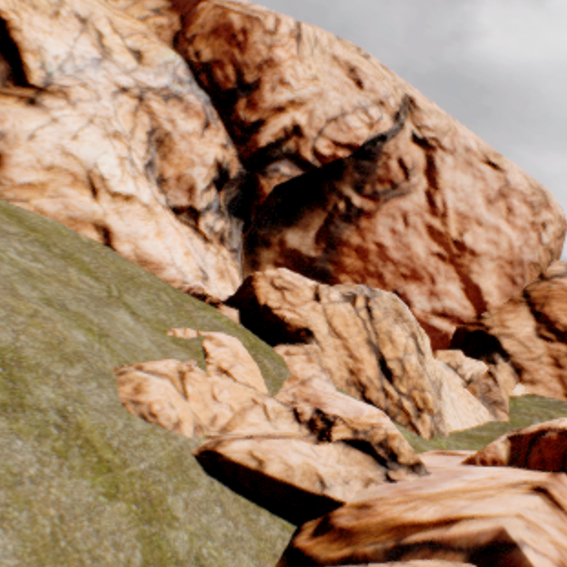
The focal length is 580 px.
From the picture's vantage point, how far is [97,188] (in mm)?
24621

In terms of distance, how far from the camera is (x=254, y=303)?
72.2 feet

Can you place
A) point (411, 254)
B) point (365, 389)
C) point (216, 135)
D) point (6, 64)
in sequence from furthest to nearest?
point (411, 254) → point (216, 135) → point (6, 64) → point (365, 389)

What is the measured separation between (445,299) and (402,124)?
1087 centimetres

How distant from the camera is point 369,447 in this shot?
46.5ft

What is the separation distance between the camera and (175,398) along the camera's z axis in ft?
42.5

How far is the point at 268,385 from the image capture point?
680 inches

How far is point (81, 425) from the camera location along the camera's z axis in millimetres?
11175

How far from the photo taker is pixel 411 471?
13843 millimetres

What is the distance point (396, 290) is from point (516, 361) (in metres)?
8.09

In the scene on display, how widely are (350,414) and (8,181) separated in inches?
602

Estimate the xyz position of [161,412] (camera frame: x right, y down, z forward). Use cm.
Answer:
(-233, 264, 1250)

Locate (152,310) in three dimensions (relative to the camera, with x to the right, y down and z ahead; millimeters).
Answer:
(-3648, 837, 18380)

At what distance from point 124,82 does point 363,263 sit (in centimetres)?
1501

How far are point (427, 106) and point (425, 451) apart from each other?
25.2 metres

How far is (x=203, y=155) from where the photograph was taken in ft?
97.4

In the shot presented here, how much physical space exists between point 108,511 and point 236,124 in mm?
23960

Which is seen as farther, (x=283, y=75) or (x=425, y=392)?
(x=283, y=75)

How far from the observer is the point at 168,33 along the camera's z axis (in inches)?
1268

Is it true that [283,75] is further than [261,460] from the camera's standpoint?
Yes

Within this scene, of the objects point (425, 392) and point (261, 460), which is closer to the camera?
point (261, 460)

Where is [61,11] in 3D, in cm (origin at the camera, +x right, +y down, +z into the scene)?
(-888, -1133, 2718)

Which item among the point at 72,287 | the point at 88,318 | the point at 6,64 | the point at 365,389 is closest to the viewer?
the point at 88,318
